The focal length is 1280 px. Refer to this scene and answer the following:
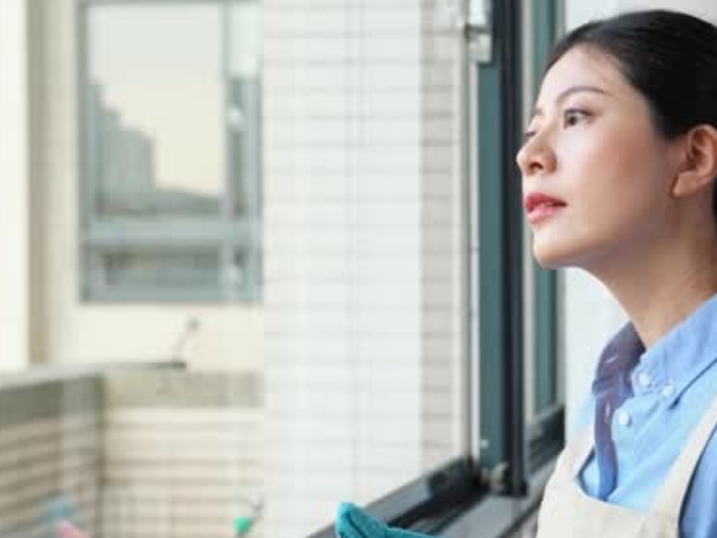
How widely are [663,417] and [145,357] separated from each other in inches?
61.2

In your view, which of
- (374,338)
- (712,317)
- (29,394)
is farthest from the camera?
(374,338)

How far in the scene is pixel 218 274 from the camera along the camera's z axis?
2.63 m

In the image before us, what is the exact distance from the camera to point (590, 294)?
7.81 ft

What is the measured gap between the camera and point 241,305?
9.12ft

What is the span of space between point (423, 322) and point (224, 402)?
56 centimetres

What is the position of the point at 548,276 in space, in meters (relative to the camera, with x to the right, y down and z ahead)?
(0.53, 0.02, 3.56)

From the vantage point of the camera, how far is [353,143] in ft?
8.24

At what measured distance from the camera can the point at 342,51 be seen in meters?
2.48

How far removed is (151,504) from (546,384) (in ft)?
4.27

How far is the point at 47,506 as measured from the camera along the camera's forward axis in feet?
7.39

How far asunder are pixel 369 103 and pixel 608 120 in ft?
4.77

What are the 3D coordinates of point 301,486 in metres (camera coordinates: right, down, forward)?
(-0.11, 0.44, 2.57)

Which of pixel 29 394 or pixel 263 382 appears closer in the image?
pixel 29 394

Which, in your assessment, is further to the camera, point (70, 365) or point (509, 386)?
point (509, 386)

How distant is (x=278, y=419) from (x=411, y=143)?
661 mm

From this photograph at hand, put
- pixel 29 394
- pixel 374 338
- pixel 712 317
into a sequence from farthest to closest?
pixel 374 338 → pixel 29 394 → pixel 712 317

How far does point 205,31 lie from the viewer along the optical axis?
279cm

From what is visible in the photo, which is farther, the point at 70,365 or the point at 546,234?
the point at 70,365

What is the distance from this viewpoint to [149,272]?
2.39m

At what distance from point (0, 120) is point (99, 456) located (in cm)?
73

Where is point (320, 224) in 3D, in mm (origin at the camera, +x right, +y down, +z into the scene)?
(-74, -88, 2534)

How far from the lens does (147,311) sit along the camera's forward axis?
2.52m
